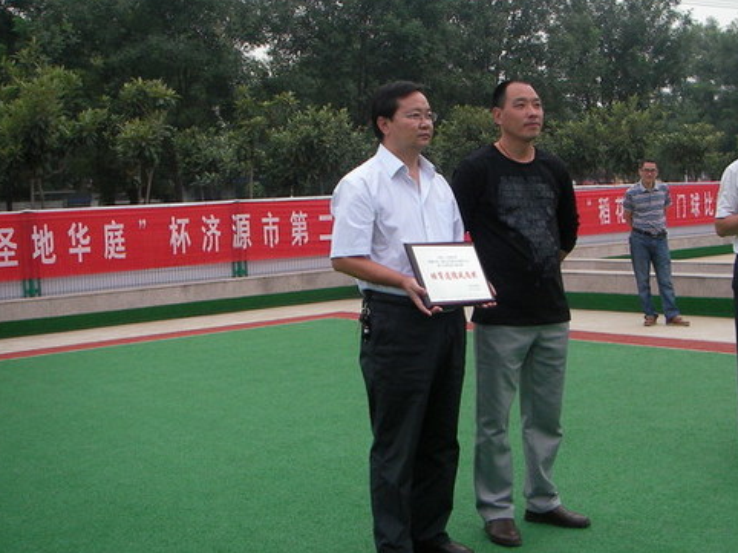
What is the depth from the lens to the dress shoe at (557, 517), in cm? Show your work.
Opposite edges: (525, 512), (591, 523)
True span across the line of sight ≈ 27.1 cm
Apparent span = √((591 − 525)² + (523 − 512)²) = 67 px
Focal length ≈ 1010 px
Distance = focal length × true span ÷ apparent span = 1010 × 27.1 ÷ 67 = 408.5 cm
